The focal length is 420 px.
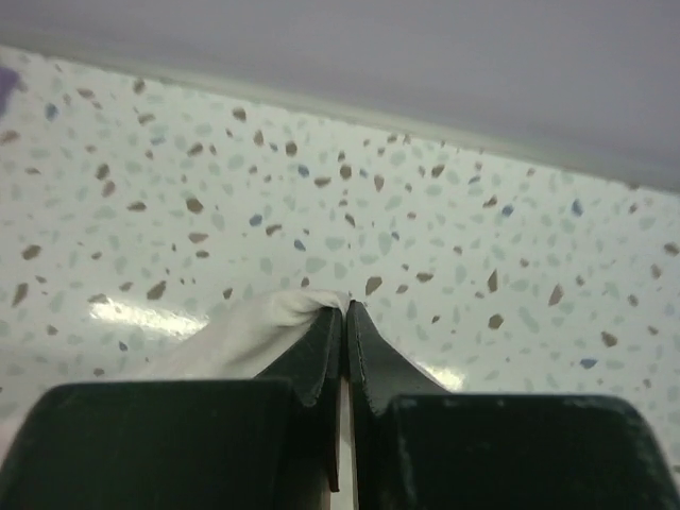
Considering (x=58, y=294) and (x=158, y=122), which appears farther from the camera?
(x=158, y=122)

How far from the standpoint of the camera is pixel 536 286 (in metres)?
0.476

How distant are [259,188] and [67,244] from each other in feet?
0.697

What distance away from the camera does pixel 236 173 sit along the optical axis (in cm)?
48.1

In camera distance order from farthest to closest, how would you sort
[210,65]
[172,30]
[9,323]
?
[210,65] → [172,30] → [9,323]

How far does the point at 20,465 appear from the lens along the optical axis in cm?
3.1

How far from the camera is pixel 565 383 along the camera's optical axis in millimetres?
448

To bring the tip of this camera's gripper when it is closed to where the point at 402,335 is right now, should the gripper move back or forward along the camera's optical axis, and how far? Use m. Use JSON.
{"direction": "forward", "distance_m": 0.297}

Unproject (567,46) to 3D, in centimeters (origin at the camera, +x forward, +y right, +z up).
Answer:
(39.2, 20.8, 20.5)

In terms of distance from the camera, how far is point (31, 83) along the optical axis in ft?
1.612

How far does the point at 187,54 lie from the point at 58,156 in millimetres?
192

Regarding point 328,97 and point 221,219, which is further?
point 328,97

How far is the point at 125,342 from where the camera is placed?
42.0 centimetres

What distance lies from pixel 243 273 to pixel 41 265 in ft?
0.689

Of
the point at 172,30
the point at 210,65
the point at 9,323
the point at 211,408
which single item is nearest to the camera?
the point at 211,408

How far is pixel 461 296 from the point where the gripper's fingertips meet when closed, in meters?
0.340

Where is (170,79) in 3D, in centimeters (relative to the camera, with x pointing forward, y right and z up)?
(50.9, -21.9, 22.4)

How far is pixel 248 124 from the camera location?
500 mm

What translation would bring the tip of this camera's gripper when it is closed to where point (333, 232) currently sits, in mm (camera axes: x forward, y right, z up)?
(323, -16, 51)

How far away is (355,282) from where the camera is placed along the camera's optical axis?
1.503 feet

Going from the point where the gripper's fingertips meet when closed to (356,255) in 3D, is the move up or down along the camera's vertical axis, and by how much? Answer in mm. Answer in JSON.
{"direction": "up", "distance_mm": 25}

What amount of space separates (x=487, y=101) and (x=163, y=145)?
14.99 inches

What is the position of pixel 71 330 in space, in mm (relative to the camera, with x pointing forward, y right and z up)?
(418, -280, -70)

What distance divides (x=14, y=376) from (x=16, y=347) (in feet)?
0.091

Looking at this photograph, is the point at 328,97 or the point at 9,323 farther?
the point at 328,97

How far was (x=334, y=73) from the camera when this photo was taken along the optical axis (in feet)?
1.611

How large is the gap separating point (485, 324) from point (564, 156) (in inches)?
9.73
